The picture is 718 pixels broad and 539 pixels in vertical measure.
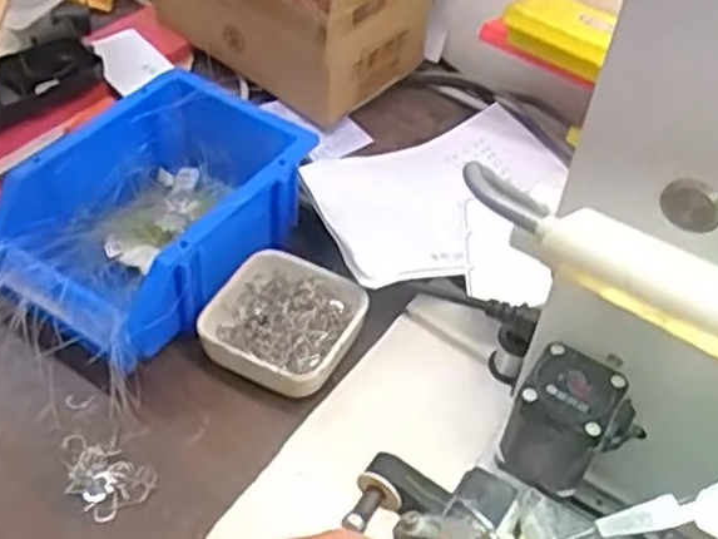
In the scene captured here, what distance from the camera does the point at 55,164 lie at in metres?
0.547

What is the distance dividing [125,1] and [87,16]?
0.039 m

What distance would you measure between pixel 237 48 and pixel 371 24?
0.118m

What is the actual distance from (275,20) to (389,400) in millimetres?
297

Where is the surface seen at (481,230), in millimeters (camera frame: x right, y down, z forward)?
(84, -27, 597)

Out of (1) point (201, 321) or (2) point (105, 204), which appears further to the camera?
(2) point (105, 204)

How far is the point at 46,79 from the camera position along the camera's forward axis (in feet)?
2.143

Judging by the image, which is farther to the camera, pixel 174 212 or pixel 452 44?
pixel 452 44

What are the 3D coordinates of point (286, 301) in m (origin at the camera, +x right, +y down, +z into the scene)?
(-0.044, 0.019, 0.534)

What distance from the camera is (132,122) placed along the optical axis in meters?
0.566

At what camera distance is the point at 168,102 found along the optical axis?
23.09 inches

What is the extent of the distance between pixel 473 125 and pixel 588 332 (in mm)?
295

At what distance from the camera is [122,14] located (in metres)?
0.770

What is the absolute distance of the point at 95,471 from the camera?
1.537 feet

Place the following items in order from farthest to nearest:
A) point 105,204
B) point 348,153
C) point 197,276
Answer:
point 348,153
point 105,204
point 197,276

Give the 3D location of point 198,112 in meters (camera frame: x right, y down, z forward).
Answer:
(-0.107, -0.105, 0.593)

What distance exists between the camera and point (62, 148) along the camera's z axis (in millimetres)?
546

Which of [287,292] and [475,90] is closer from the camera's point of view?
[287,292]

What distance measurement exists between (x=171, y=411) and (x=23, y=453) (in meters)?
0.082

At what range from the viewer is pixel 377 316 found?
537 millimetres

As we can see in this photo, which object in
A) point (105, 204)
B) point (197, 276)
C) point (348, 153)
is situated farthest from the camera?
point (348, 153)

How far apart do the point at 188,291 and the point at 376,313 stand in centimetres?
11.3

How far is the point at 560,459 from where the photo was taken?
1.324 feet
